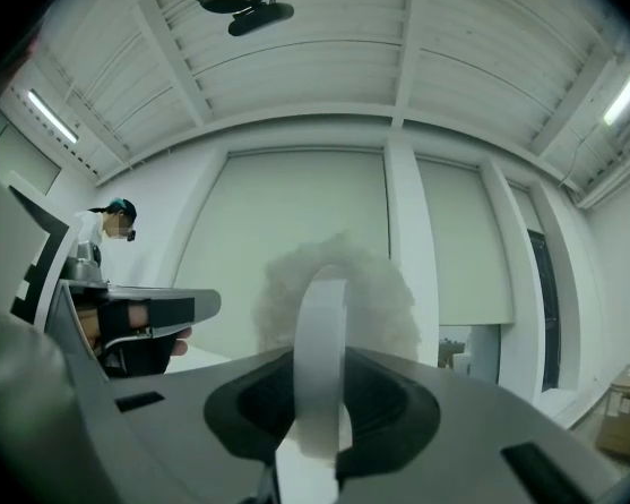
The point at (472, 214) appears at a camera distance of 1.1 m.
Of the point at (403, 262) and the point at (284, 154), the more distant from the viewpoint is the point at (284, 154).
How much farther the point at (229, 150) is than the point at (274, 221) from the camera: 0.4 m.
